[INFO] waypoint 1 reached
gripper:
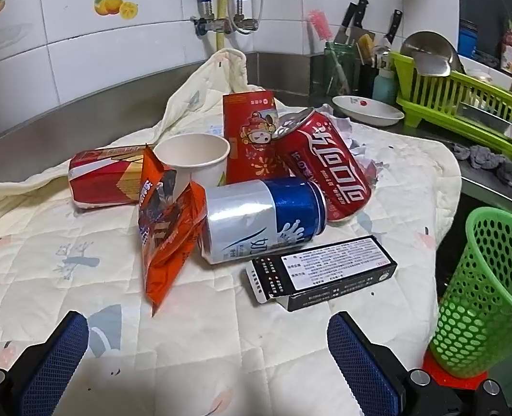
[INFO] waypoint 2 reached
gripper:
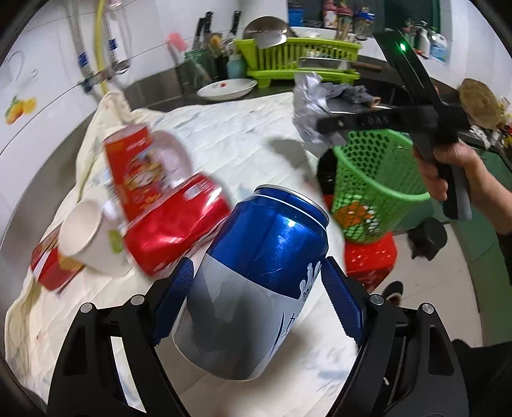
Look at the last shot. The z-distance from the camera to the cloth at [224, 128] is 0.368 m.
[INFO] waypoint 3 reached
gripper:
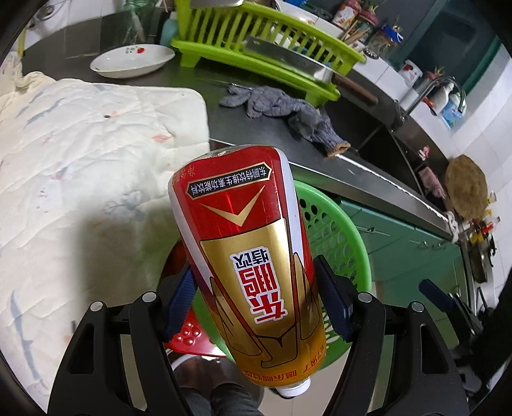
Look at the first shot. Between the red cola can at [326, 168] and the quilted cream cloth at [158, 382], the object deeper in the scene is the red cola can.
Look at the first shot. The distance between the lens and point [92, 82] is 0.415 m.
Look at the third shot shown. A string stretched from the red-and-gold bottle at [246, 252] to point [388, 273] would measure 1.124 m.
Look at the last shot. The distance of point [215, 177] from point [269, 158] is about 0.026 m.
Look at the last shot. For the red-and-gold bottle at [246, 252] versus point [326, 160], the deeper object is point [326, 160].
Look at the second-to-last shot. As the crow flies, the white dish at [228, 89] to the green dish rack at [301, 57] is 0.259 m.
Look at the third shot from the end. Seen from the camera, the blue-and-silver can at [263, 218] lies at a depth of 0.239 m.
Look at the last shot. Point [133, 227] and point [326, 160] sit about 0.297 m from each other.
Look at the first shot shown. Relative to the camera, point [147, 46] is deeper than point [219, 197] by 0.256 m.
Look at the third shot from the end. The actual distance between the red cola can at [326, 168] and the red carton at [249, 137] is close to 0.085 m.
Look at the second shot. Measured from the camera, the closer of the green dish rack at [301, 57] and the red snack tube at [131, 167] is the red snack tube.
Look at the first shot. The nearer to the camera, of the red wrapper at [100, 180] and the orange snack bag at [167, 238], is the orange snack bag.
